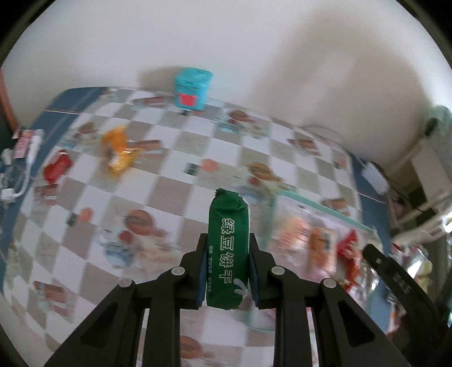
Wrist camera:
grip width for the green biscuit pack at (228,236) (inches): 0.9
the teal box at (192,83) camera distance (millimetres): 318
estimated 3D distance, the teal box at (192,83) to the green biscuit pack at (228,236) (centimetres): 35.5
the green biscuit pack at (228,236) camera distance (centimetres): 9.4
